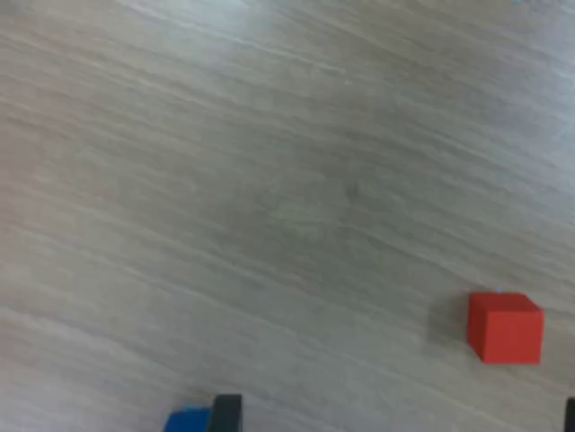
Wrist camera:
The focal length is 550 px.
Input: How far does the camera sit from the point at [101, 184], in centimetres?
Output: 26.4cm.
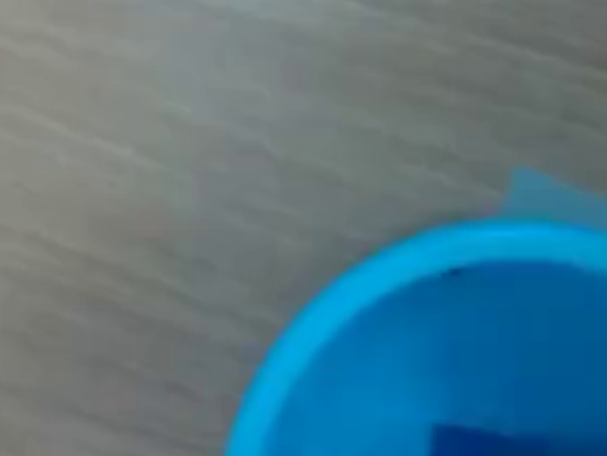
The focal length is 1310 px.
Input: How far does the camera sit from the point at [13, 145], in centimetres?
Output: 29.7cm.
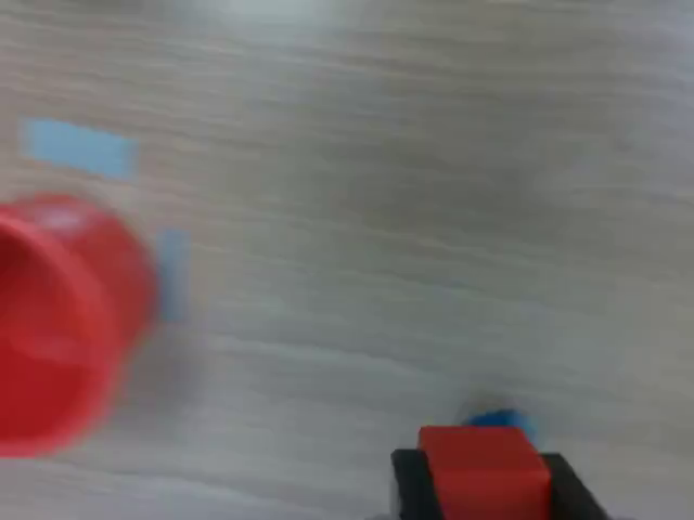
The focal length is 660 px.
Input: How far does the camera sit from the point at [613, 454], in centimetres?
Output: 30.8cm.
